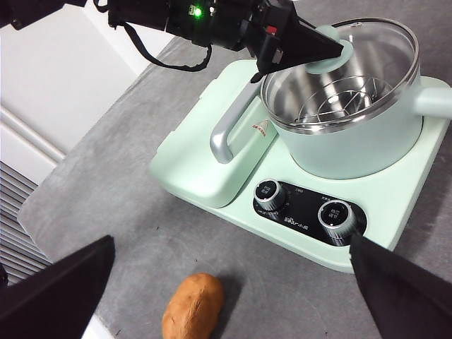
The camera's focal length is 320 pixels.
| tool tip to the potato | 0.26 meters. |
